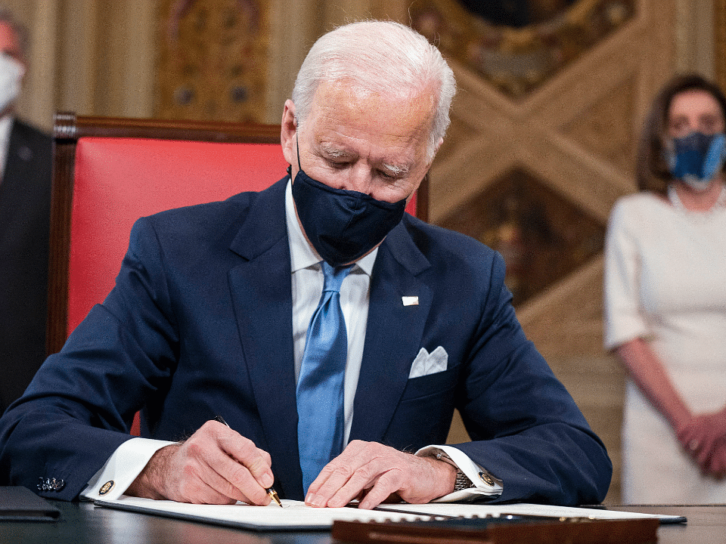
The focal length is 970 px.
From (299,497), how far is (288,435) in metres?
0.09

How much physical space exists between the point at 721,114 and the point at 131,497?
258cm

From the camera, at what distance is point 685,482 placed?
9.53ft

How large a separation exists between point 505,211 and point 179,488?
3.28 m

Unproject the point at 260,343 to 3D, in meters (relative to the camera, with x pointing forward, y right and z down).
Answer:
(1.38, -0.15, 0.10)

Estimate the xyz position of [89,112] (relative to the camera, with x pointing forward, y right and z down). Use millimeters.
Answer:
(3775, -1079, -629)

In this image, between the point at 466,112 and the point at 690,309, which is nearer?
the point at 690,309

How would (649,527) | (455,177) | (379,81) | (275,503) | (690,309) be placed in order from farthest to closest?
(455,177), (690,309), (379,81), (275,503), (649,527)

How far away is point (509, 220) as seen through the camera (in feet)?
13.7

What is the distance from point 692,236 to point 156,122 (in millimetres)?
1959

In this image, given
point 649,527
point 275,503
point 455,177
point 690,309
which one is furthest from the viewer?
point 455,177

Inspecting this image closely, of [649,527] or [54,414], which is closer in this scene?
[649,527]

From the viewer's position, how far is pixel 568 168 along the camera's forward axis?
4200 millimetres

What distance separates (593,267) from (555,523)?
354 cm

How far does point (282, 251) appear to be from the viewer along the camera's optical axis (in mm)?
1447

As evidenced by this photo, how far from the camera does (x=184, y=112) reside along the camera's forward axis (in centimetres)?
392

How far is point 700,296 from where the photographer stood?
295cm

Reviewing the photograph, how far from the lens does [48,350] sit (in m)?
1.58

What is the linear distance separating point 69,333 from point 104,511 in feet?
2.15

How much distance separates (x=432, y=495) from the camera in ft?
3.74

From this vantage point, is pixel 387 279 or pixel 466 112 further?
pixel 466 112

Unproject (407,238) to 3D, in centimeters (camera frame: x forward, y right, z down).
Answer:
(157, 7, -5)

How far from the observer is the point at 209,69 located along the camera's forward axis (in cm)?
394
